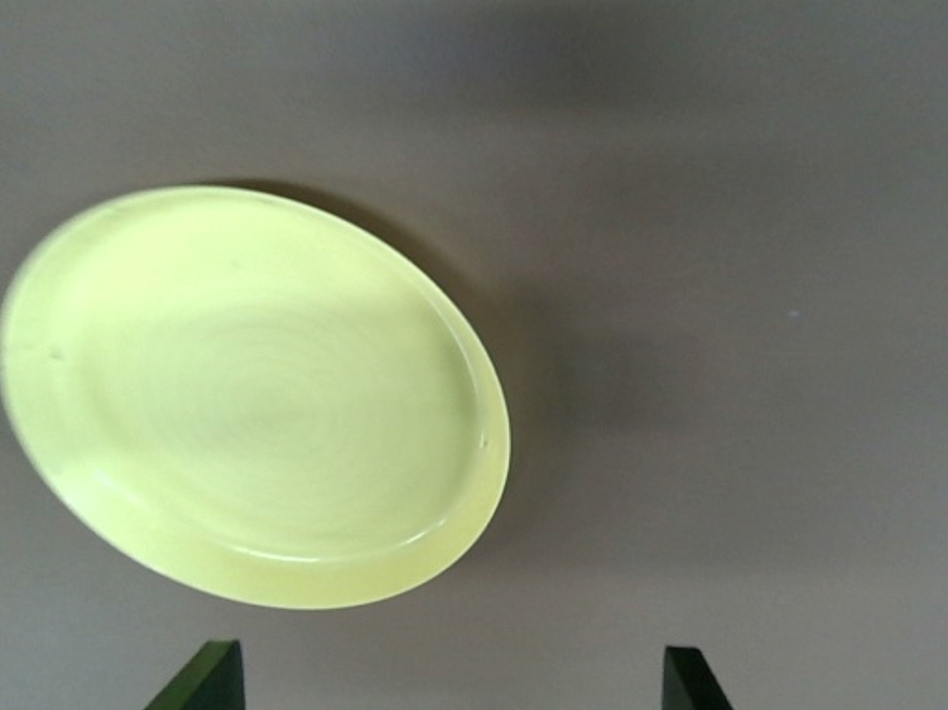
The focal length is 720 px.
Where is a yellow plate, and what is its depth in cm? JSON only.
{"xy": [240, 388], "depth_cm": 27.6}
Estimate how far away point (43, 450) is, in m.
0.279
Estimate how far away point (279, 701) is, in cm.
38.4
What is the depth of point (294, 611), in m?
0.345
